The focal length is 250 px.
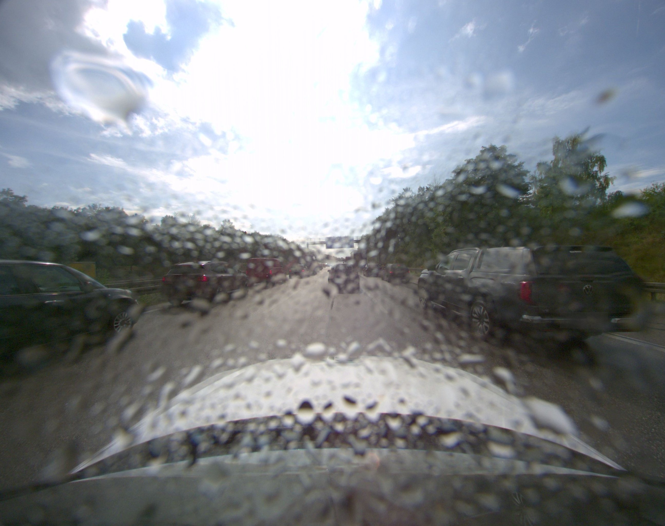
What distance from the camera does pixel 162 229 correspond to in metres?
78.1

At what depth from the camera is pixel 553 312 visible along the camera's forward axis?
12.1ft

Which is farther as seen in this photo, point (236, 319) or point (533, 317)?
point (236, 319)

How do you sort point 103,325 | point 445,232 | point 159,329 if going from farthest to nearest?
1. point 445,232
2. point 159,329
3. point 103,325

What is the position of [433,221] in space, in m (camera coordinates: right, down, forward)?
(15.57, -6.44, 40.17)

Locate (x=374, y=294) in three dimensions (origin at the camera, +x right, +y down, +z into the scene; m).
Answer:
(1.76, 1.54, 11.67)

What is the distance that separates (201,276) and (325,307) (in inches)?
182

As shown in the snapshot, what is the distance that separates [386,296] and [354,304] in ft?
8.96

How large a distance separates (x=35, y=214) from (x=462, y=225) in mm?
73995

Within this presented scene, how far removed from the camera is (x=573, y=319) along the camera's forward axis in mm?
3659

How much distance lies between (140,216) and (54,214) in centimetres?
2457

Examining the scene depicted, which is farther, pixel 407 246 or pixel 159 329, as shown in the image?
pixel 407 246

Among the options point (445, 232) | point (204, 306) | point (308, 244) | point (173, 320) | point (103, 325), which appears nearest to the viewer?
point (103, 325)

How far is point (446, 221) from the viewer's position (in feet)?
101

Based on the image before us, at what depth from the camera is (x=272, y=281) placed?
16.7 meters

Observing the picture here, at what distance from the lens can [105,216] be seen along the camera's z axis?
57.9m

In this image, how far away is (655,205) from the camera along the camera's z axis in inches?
613

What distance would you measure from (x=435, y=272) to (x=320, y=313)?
3.52 meters

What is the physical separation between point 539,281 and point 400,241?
74487 mm

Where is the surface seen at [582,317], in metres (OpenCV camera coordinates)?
(3.72, 0.84, 3.78)

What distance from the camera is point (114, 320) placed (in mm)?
5142

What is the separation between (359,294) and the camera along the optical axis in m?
11.7
